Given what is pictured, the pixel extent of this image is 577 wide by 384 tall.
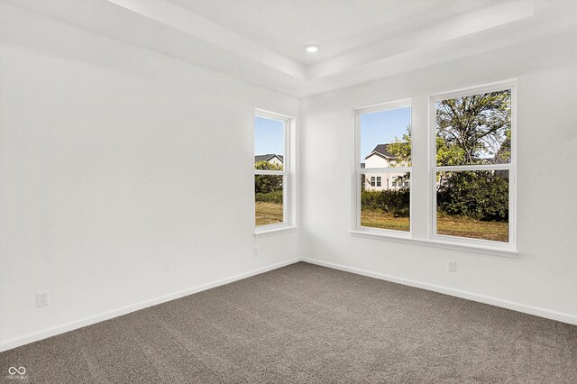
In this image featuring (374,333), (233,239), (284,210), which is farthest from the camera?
(284,210)

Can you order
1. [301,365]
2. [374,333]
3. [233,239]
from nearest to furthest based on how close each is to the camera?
[301,365] < [374,333] < [233,239]

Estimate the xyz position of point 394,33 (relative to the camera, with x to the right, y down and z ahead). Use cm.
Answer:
(107, -160, 332)

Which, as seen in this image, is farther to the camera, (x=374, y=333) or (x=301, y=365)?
(x=374, y=333)

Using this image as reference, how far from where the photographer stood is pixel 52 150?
2.66m

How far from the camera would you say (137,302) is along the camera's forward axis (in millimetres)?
3178

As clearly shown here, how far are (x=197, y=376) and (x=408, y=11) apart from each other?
335cm

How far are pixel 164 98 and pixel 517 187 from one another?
3.59 meters

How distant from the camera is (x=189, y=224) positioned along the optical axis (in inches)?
142

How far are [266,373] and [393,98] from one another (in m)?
3.30

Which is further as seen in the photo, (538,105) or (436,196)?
(436,196)

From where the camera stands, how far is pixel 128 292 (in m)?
3.12

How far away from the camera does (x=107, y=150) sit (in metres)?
2.96

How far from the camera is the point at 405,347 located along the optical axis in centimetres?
246

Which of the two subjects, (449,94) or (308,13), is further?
(449,94)

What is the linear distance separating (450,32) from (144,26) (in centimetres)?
271

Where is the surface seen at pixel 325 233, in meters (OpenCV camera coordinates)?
(0.53, 0.61, 4.77)

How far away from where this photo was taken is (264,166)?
459cm

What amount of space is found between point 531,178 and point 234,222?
10.3 feet

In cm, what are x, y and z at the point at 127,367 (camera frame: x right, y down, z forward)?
(-107, 117, 219)

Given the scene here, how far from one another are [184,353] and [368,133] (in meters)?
3.37

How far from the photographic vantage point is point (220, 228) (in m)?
3.92

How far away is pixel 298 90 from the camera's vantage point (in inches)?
181
